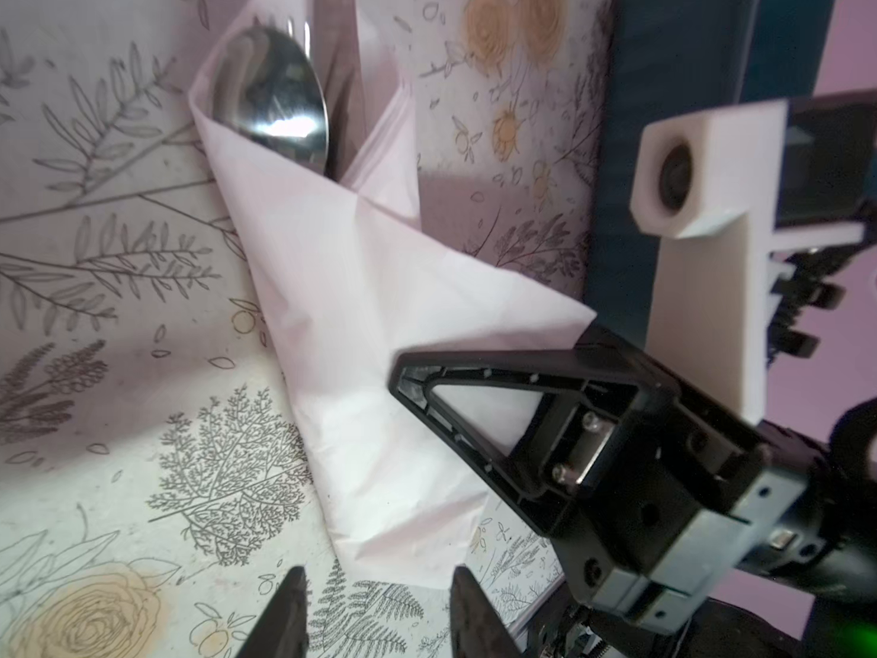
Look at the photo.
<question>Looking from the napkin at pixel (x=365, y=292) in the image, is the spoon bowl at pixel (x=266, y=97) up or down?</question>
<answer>up</answer>
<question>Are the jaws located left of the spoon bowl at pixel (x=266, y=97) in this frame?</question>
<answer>no</answer>
